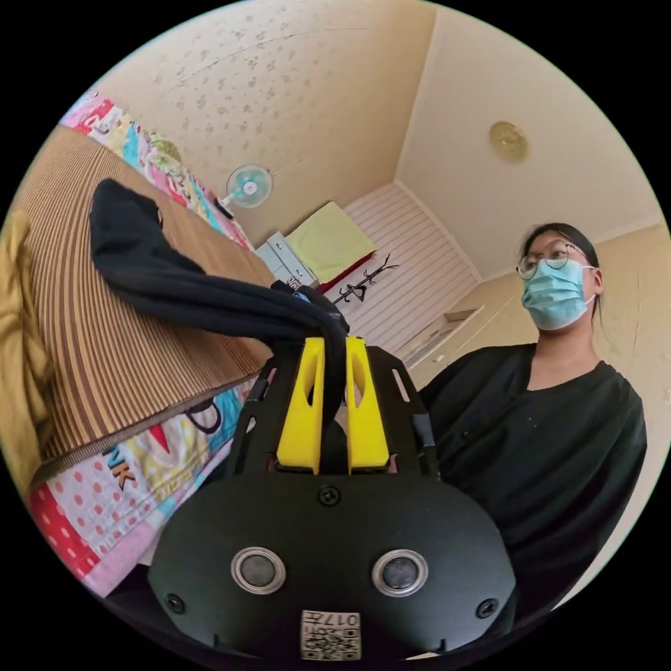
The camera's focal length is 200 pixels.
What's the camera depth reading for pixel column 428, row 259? 9.6 feet
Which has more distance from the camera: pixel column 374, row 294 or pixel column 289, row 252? pixel column 374, row 294
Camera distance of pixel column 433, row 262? 9.6 feet
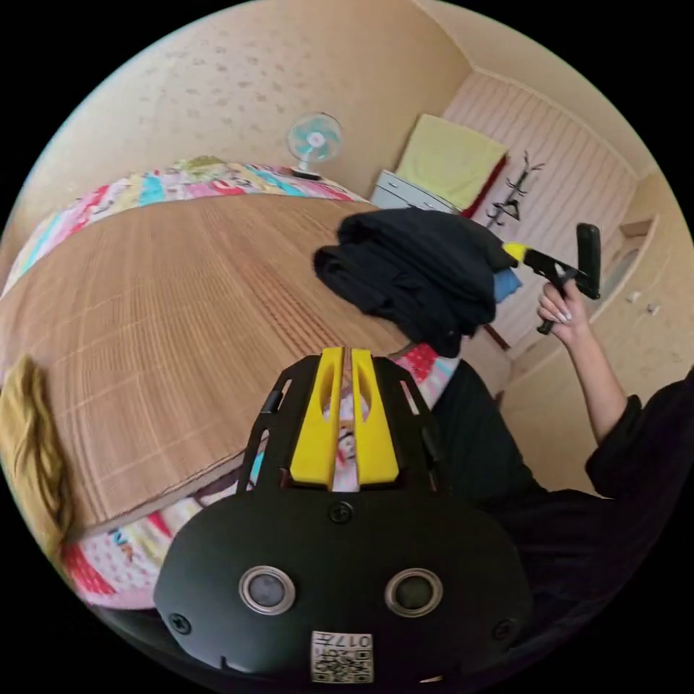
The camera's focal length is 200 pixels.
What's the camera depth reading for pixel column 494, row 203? 5.1 feet
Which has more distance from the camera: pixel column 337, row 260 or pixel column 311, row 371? pixel column 337, row 260
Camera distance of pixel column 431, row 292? 1.2 feet
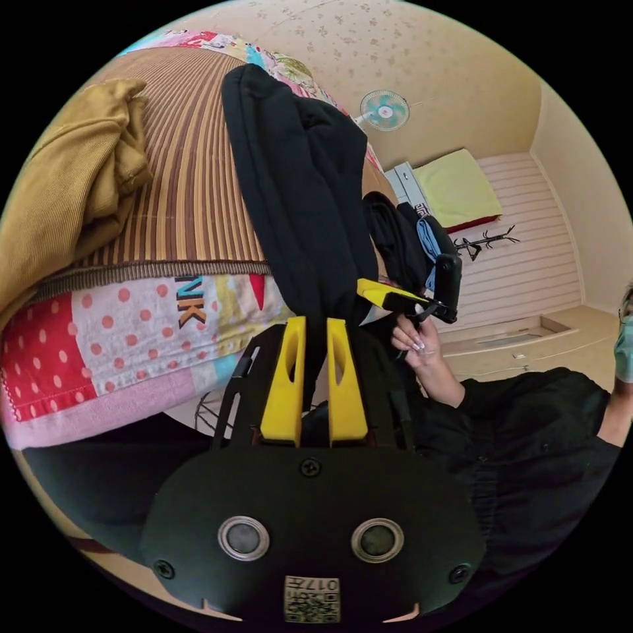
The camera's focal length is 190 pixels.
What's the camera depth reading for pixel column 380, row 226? 1.7 feet
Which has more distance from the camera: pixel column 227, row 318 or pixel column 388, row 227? pixel column 388, row 227
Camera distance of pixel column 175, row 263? 0.4 feet
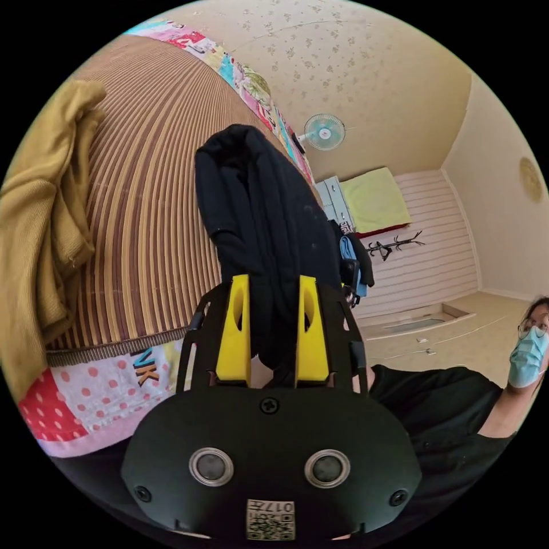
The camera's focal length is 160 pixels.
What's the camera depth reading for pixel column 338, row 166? 6.6 feet
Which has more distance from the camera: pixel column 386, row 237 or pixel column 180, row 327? pixel column 386, row 237
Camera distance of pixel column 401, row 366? 3.2 feet
